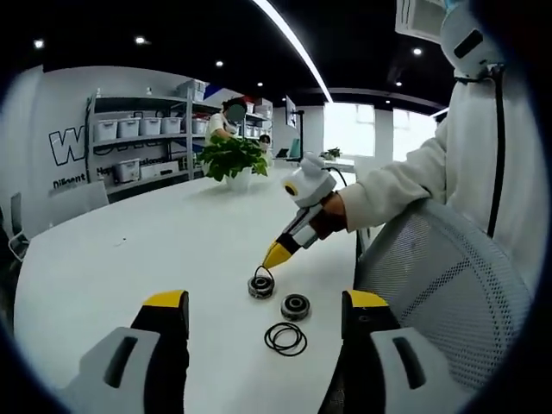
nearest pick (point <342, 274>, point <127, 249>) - Point <342, 274>
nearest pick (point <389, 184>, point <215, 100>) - Point <389, 184>
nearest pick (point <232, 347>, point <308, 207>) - Point <232, 347>
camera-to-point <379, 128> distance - 440.0 cm
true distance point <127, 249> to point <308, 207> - 47.4 cm
